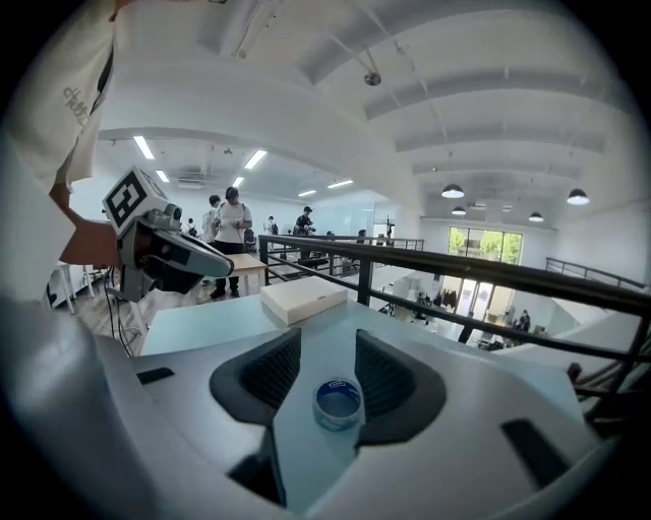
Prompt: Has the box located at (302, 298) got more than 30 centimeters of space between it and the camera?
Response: yep

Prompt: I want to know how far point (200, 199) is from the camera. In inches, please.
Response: Point (200, 199) sits about 207.6 inches away.

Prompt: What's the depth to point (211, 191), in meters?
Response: Somewhere near 5.459 meters.

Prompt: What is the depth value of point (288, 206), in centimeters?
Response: I'd say 659.1 centimeters.

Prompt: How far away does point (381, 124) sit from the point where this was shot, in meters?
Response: That's 2.767 meters.

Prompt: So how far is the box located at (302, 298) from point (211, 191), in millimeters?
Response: Estimated: 7611 millimeters.

